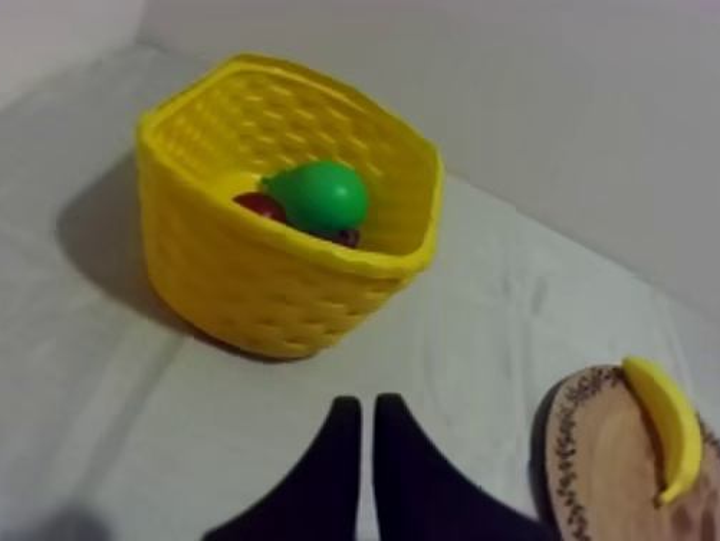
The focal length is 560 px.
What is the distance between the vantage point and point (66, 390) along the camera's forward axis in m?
0.272

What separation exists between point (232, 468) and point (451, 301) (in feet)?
0.850

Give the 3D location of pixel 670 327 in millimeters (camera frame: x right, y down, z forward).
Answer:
(387, 70, 614)

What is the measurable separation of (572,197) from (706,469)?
1.197ft

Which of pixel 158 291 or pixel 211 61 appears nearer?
pixel 158 291

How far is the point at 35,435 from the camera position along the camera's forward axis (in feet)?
0.802

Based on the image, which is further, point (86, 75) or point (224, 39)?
point (224, 39)

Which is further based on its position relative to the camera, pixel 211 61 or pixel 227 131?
pixel 211 61

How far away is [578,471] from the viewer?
0.365 m

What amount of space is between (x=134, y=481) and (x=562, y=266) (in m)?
0.510

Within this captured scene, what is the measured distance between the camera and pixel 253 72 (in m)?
0.416

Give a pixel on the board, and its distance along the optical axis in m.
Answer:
(618, 481), 0.372 m

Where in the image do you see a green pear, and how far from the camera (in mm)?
[322, 196], 406 mm

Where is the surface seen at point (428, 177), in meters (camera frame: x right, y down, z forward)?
(0.050, -0.067, 0.397)

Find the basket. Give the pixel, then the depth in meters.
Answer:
(247, 274), 0.288 meters

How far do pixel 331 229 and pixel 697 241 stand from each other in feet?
1.725

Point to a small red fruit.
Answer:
(255, 206)

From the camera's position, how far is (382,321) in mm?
424

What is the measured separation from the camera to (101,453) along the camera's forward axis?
10.02 inches

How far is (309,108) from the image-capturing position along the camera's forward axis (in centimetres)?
44.2

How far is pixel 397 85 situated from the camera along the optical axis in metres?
0.619
